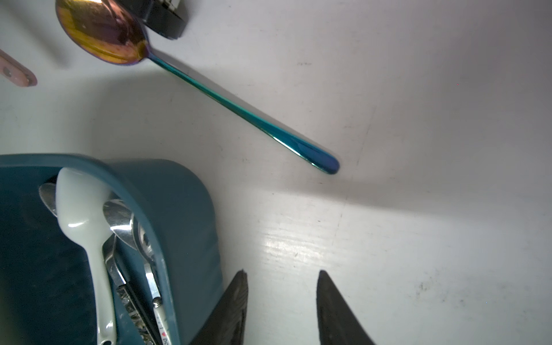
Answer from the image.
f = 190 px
How big is the gap between the gripper tips and the iridescent spoon at [98, 24], in cm?
Answer: 18.2
Along the approach axis, how far is the white spoon at [83, 193] ahead of the jaws, in cm?
Answer: 5.9
With depth held fixed, what translation aligns the gripper with the white spoon at [83, 193], in cm?
Answer: 14.5 to the left, 1.0 up
